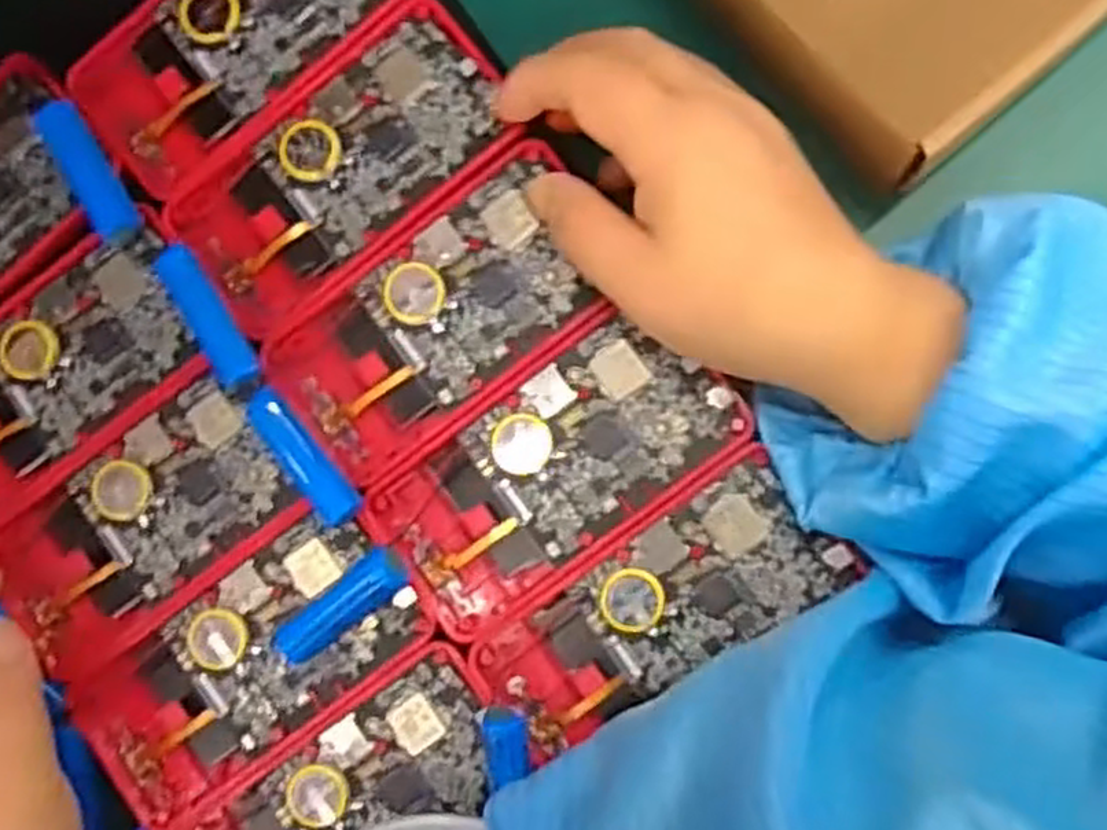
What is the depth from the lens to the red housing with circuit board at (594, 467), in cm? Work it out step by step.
Edge pixels: (421, 595), (719, 377)
True size across the view ≈ 12.2 cm
Size in the image = √((719 - 421)² + (595 - 377)²) = 369 px
Focal length ≈ 1030 px
Depth = focal length · true size / size in the image = 1030 · 12.2 / 369 = 34.1 cm
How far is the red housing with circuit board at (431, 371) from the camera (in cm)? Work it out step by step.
Edge pixels: (265, 374), (560, 165)
True size across the view ≈ 12.2 cm
Size in the image = √((560 - 265)² + (374 - 165)²) = 362 px
Depth = focal length · true size / size in the image = 1030 · 12.2 / 362 = 34.7 cm
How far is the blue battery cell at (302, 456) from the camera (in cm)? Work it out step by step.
Edge pixels: (252, 395), (349, 519)
True size across the view ≈ 5.3 cm
Size in the image = √((349 - 252)² + (519 - 395)²) = 157 px
Depth = focal length · true size / size in the image = 1030 · 5.3 / 157 = 34.8 cm
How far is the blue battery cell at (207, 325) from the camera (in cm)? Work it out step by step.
Edge pixels: (166, 247), (247, 382)
True size across the view ≈ 5.4 cm
Size in the image = √((247 - 166)² + (382 - 247)²) = 157 px
Depth = focal length · true size / size in the image = 1030 · 5.4 / 157 = 35.4 cm
